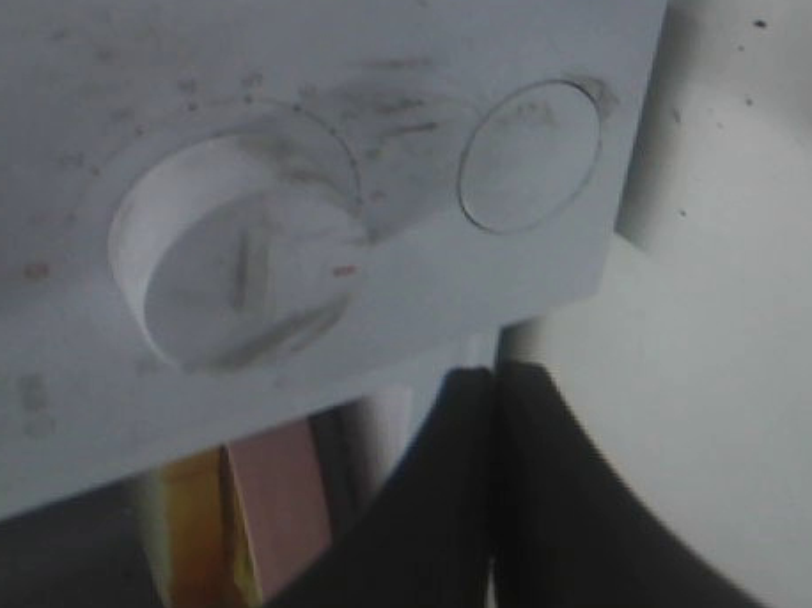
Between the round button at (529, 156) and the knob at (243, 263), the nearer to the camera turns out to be the knob.
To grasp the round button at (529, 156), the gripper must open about 3.5 centimeters.
